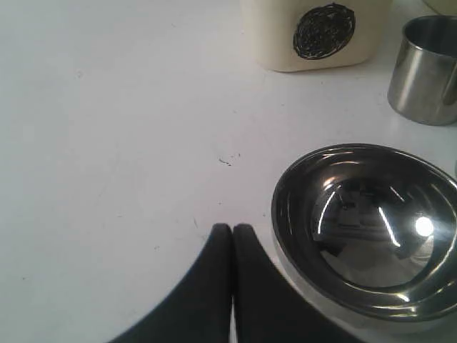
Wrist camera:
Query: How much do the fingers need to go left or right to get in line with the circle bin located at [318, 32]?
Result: right by 96 mm
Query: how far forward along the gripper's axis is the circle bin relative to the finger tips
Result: 301 mm
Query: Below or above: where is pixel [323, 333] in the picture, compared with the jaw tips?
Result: below
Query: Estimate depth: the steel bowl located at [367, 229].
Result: 243 mm
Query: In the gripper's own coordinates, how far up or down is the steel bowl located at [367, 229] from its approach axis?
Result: down by 61 mm
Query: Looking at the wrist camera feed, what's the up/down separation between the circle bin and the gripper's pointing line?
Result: up by 62 mm
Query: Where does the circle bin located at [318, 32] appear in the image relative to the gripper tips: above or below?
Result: above
